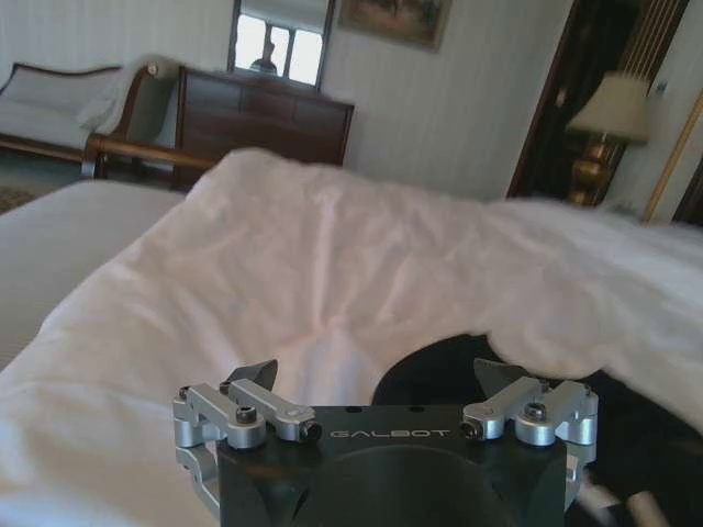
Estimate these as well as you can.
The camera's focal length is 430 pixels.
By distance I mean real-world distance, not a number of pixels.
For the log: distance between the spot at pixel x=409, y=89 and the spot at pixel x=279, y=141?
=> 46.2 inches
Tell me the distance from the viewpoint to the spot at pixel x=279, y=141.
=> 117.5 inches
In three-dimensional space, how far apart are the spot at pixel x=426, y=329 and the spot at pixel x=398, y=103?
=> 127.0 inches
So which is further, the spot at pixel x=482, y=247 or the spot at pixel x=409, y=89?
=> the spot at pixel x=409, y=89
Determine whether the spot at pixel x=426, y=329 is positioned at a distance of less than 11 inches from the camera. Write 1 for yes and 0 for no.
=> 0
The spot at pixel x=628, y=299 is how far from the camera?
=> 34.6 inches
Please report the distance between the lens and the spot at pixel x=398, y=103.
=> 135.8 inches
